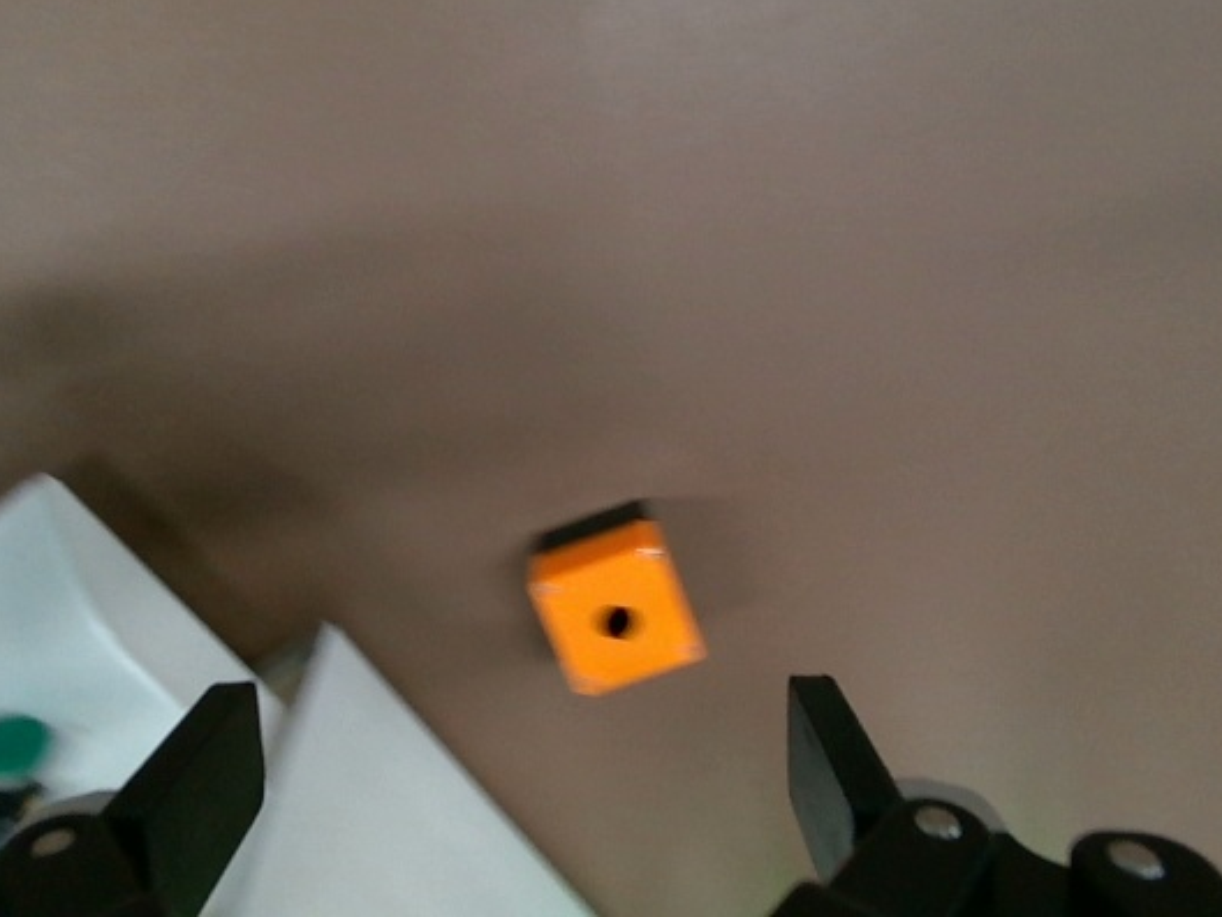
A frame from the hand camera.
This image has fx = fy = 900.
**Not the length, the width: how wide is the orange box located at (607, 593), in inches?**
Probably around 3.1 inches.

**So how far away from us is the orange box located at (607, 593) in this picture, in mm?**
I'd estimate 494 millimetres.

